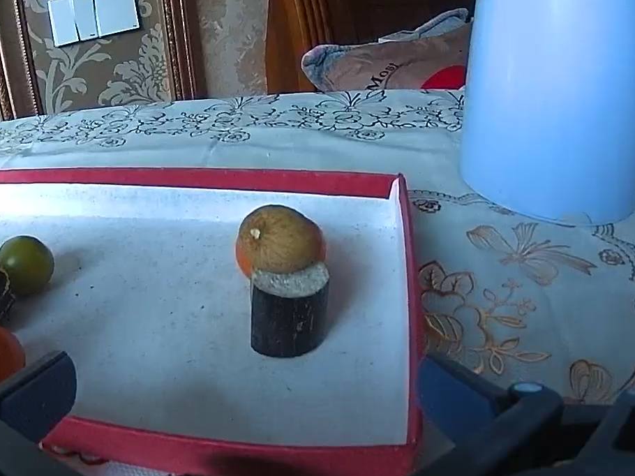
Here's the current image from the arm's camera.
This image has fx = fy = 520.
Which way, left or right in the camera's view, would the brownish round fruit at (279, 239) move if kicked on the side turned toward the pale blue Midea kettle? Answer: left
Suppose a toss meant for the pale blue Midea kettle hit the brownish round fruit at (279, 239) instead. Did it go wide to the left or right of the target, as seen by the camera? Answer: left
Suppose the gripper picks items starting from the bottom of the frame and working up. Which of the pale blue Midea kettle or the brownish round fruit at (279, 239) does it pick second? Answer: the pale blue Midea kettle
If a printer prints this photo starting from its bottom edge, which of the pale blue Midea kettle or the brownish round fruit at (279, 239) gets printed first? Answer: the brownish round fruit
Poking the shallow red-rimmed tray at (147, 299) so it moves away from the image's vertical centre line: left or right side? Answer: right
